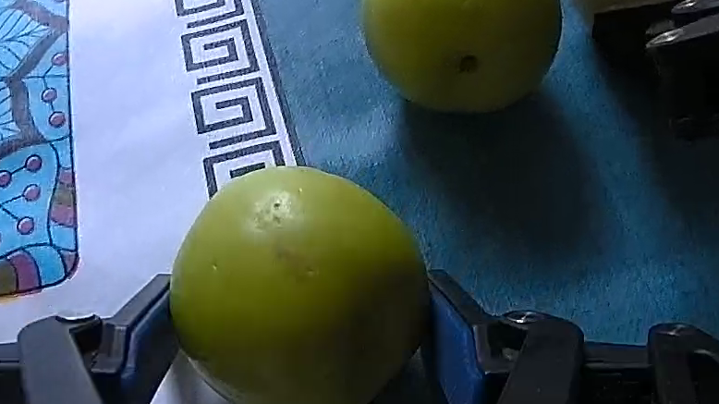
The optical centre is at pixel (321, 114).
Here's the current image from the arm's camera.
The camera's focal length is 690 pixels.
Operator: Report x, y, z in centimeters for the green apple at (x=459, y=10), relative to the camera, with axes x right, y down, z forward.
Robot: (4.0, -3.0, 16.8)
